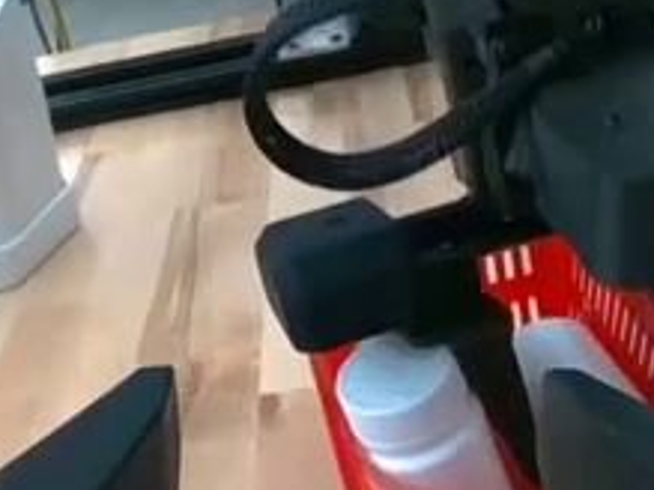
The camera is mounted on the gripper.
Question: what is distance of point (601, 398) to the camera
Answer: 97 mm

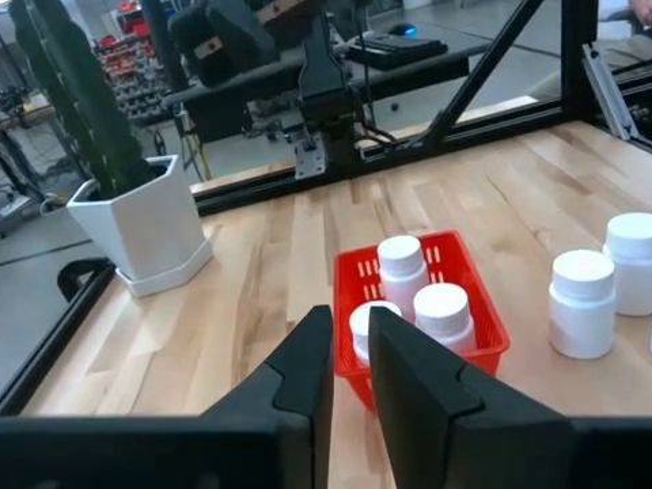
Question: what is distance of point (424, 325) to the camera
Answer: 297 mm

